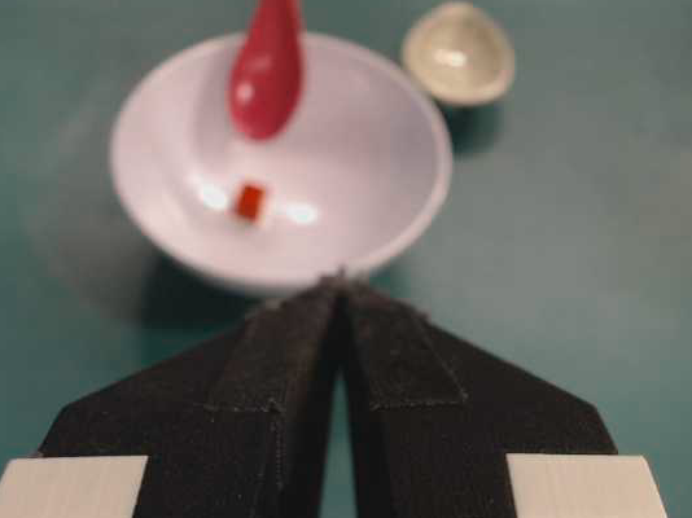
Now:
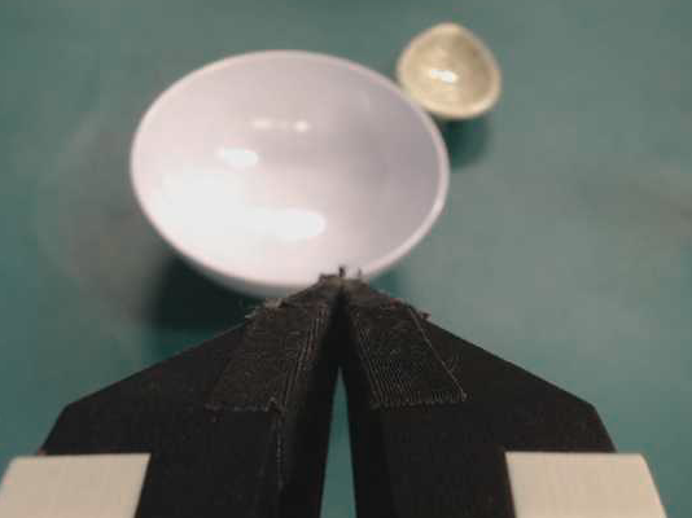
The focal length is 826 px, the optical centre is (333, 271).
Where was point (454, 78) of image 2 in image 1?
[462, 60]
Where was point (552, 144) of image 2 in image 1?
[566, 128]
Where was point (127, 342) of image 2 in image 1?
[114, 344]
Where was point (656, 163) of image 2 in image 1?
[677, 147]
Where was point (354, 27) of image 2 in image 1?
[358, 9]
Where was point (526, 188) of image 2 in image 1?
[538, 175]
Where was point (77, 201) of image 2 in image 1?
[65, 196]
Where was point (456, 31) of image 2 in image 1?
[466, 10]
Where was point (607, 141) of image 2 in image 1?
[625, 125]
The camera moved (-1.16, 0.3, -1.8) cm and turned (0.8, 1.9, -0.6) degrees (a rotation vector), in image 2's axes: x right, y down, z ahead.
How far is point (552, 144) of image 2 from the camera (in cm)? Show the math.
In image 1: (566, 128)
Lens distortion: small
Without the rotation = (566, 128) rotated by (-0.8, -1.9, 0.6) degrees = (538, 143)
Parallax in x = 538 − 552 = -14 px
Pixels from centre = 538 − 333 = 205 px
Depth = (focal length × move right − pixels from centre × move ahead) ÷ parallax = (826 × (-1.16) − 205 × (-1.8)) ÷ (-14) = (-958.16 − (-369)) ÷ (-14) = -589.16 ÷ (-14) = 42.1 cm
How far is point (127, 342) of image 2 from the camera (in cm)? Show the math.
In image 1: (114, 344)
Lens distortion: small
Without the rotation = (114, 344) rotated by (-0.8, -1.9, 0.6) degrees = (83, 354)
Parallax in x = 83 − 127 = -44 px
Pixels from centre = 83 − 333 = -250 px
Depth = (focal length × move right − pixels from centre × move ahead) ÷ parallax = (826 × (-1.16) − (-250) × (-1.8)) ÷ (-44) = (-958.16 − 450) ÷ (-44) = -1408.16 ÷ (-44) = 32.0 cm
